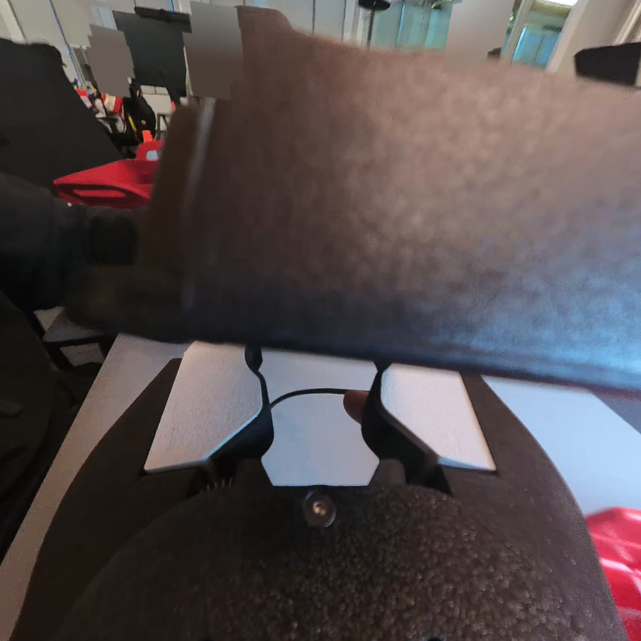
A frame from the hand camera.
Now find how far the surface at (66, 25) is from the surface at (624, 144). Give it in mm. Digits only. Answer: 6634
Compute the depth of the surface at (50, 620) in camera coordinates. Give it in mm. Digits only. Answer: 41
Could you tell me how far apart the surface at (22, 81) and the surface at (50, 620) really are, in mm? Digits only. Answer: 1282
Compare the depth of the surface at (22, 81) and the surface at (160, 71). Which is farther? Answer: surface at (160, 71)
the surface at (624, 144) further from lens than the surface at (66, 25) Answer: No.
